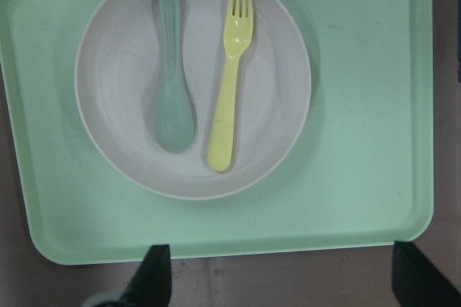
the plate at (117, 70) side-to-side offset relative to the gripper: 5.2 inches to the left
required vertical gripper shift to the grey-green spoon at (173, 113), wrist frame: 1.9 inches up
the grey-green spoon offset from gripper (L/R): 3.3 inches to the left
TCP aim correction toward the fork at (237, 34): 1.0 inches to the left; 4.7 inches up
